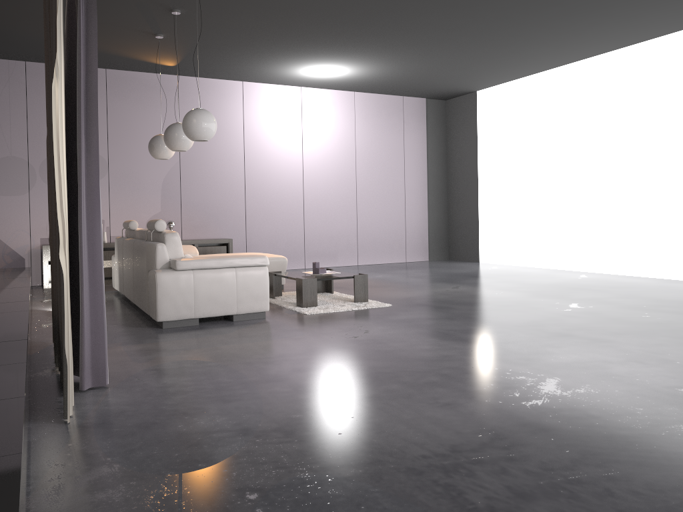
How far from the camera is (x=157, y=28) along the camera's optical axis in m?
6.61

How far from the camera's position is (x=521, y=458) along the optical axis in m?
2.04

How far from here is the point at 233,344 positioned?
3994 mm

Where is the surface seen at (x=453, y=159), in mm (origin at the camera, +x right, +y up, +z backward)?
(2073, 1247, -10963)

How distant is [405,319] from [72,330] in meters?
2.56

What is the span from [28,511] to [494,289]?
5.61 metres

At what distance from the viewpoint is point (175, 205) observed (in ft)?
28.8

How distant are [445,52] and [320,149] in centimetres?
288

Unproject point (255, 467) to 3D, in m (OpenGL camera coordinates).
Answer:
(-0.29, -0.82, -2.01)

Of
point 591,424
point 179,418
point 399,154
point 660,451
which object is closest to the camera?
point 660,451

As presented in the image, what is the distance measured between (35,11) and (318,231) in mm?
5252

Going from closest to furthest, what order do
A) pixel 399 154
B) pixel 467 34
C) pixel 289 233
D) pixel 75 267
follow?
pixel 75 267, pixel 467 34, pixel 289 233, pixel 399 154

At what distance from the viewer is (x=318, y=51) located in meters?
7.64

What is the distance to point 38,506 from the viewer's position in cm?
176

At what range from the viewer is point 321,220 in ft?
32.5

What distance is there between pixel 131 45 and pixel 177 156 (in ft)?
6.43

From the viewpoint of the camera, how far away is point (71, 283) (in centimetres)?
330

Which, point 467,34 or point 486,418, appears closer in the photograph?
point 486,418

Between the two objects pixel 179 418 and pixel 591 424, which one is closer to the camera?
pixel 591 424

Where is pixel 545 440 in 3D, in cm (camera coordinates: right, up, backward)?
(76, -80, -220)

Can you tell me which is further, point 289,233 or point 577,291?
point 289,233

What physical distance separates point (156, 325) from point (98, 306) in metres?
1.89

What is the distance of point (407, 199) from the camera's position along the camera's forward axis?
1069 cm
